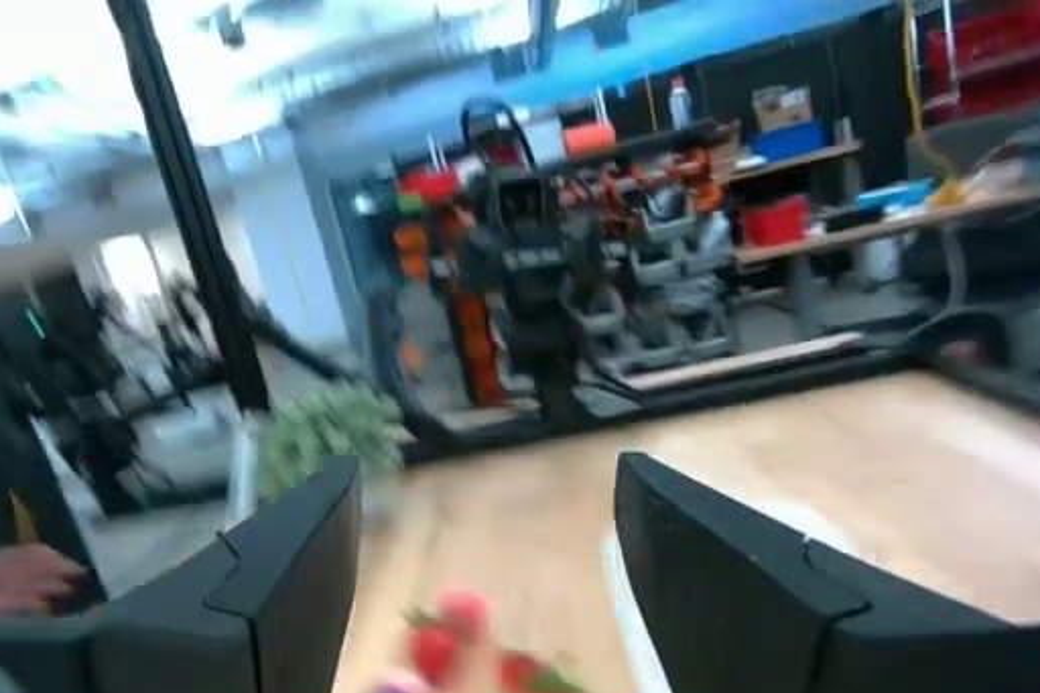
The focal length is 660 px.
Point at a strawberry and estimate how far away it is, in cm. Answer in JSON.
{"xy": [435, 641], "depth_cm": 40.7}
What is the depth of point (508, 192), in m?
0.608
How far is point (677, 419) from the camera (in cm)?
72.8
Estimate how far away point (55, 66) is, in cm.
353.7
